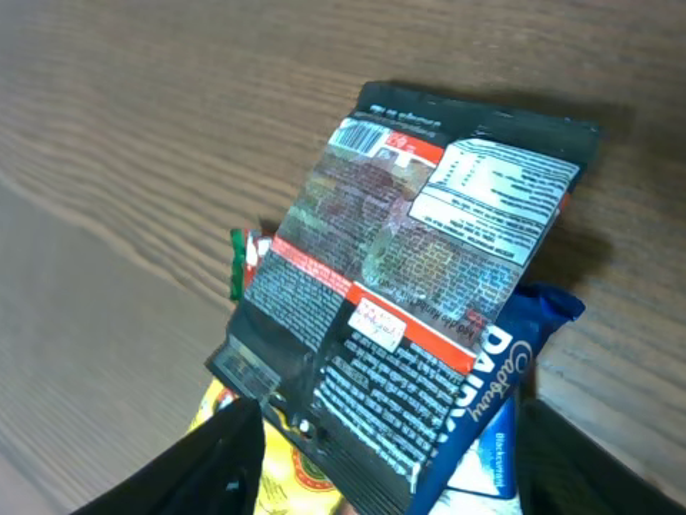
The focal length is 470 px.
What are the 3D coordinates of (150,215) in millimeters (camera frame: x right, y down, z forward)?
(-119, -26, 301)

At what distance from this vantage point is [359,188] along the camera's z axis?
0.198 m

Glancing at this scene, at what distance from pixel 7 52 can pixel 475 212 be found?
40.1 centimetres

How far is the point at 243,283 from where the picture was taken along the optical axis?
240mm

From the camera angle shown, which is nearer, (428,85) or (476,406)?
(476,406)

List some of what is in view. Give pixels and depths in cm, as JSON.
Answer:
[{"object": "blue packet", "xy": [505, 408], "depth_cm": 16.8}, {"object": "yellow packet", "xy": [275, 472], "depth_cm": 20.1}, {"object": "black packet", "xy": [410, 272], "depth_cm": 17.5}]

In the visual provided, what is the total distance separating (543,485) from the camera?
0.076 meters

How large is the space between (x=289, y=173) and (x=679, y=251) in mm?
182

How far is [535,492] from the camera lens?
0.263 ft

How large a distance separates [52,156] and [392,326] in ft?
1.001

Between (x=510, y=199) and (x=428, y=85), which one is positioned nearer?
(x=510, y=199)

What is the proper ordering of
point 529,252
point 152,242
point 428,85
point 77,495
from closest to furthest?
1. point 529,252
2. point 428,85
3. point 152,242
4. point 77,495

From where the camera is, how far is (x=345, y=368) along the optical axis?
18.0cm

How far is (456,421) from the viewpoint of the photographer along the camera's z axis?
0.158 metres

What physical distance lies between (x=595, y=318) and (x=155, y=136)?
26.9 centimetres

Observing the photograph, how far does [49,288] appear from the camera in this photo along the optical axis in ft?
1.154

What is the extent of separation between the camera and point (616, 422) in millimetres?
171

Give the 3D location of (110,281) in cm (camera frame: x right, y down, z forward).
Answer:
(-15.1, 1.6, 31.9)
